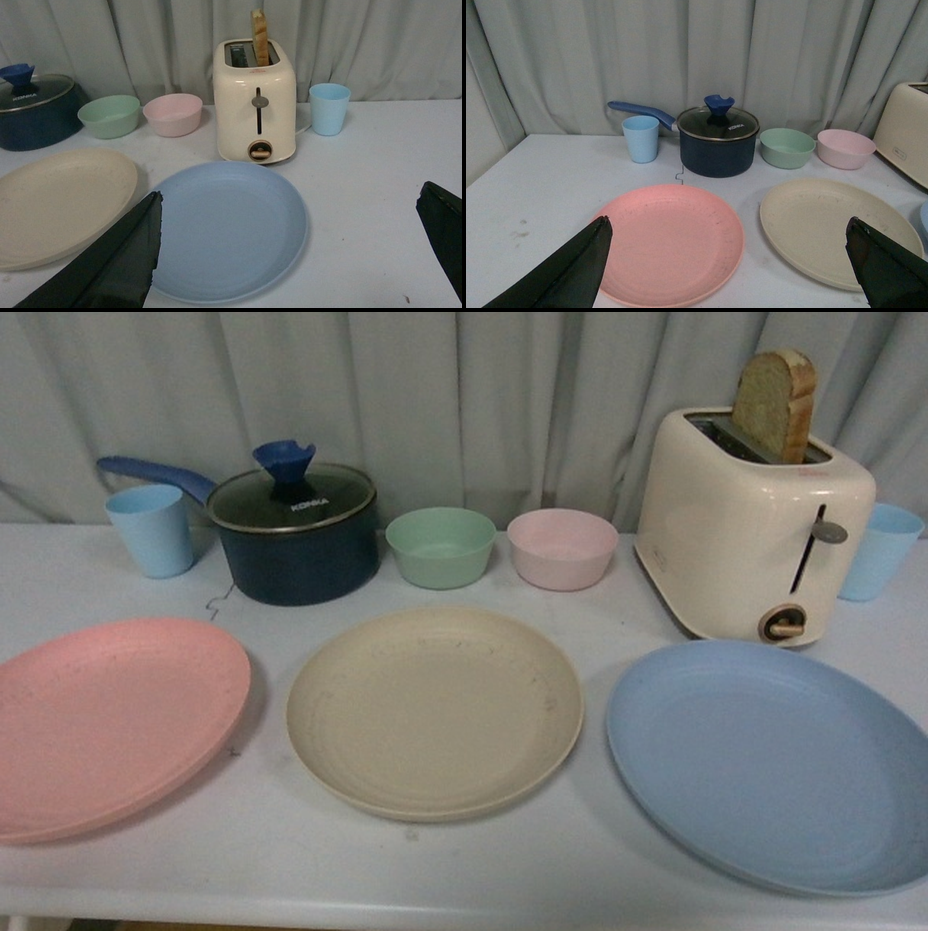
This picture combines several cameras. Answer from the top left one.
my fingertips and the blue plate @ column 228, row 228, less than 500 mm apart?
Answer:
Yes.
